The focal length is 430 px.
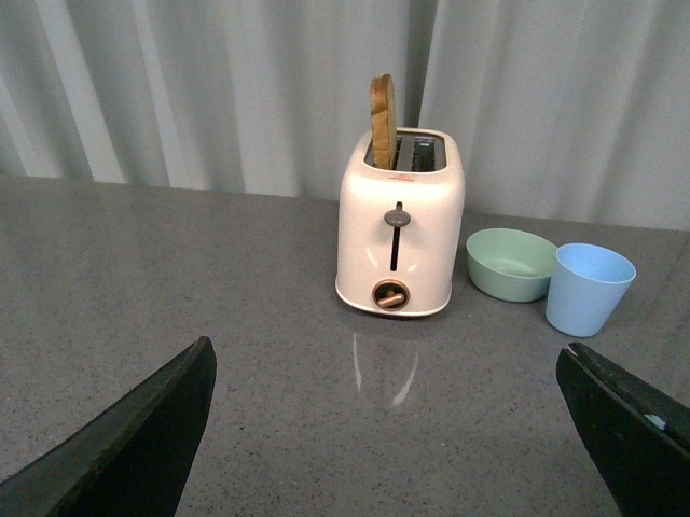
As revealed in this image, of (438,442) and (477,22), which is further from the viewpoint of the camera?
(477,22)

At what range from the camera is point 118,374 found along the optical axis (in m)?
0.41

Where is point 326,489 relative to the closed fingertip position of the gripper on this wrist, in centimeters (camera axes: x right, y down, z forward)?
(-2.2, 14.5, 21.4)

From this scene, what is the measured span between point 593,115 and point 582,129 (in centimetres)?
2.3

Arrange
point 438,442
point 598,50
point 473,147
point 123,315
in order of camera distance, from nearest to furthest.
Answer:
1. point 438,442
2. point 123,315
3. point 598,50
4. point 473,147

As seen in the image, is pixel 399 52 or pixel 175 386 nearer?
pixel 175 386

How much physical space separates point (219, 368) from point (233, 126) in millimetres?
472

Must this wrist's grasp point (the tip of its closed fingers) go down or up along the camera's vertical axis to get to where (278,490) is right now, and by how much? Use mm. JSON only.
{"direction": "down", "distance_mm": 145}

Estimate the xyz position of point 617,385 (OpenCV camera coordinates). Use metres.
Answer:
(0.052, 0.023, 0.082)

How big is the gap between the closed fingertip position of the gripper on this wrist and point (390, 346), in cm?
35.7

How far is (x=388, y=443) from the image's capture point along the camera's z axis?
350 mm

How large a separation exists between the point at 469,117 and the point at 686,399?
0.46 meters

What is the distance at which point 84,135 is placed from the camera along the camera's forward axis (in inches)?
30.64

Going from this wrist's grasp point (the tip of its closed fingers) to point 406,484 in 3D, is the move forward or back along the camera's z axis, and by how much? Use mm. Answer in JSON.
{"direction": "forward", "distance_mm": 219}

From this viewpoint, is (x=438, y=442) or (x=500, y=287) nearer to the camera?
(x=438, y=442)

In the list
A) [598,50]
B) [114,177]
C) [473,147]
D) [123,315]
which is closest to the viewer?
[123,315]

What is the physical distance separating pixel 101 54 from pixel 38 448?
63.0 centimetres

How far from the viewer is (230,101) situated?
0.71m

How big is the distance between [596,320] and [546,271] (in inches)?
4.24

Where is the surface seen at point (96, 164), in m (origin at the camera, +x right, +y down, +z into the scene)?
(-0.473, -0.191, 0.814)

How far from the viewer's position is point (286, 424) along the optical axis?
364mm

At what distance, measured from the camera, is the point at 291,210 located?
0.74m

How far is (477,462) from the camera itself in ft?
1.10

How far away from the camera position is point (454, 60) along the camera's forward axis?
0.61 metres

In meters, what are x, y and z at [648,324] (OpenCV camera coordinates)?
(0.349, 0.069, 0.490)

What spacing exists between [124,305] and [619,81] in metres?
0.71

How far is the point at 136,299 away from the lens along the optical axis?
0.51 metres
